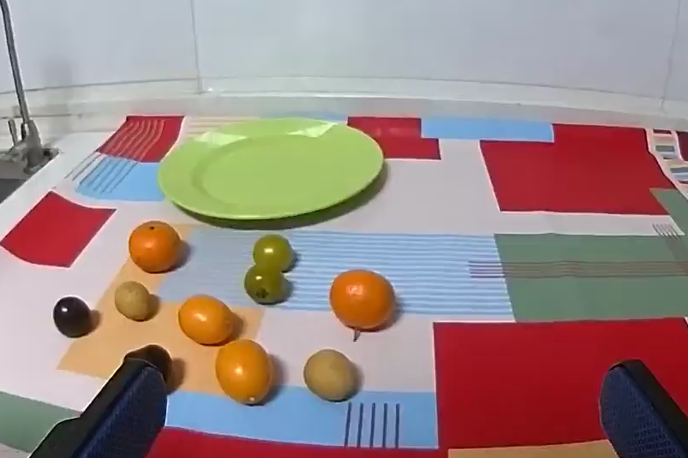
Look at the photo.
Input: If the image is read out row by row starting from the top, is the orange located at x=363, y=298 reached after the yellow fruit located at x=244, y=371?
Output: no
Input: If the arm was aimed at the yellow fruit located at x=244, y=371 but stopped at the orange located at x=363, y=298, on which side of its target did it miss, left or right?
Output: right
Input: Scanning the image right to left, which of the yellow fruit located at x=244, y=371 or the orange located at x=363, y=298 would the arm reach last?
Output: the yellow fruit
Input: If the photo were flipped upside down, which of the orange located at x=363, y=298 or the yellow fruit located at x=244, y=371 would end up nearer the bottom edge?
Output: the orange
